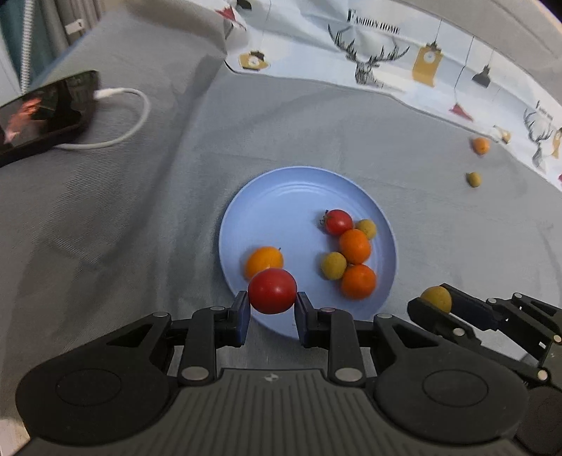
How wide does the red tomato at (272,290) measure? (in cm)
2.6
How far does the camera sit from the grey cloth at (110,236)? (in cm)
17.6
Need the closer of the blue plate and the red tomato at (272,290) to the camera.
red tomato
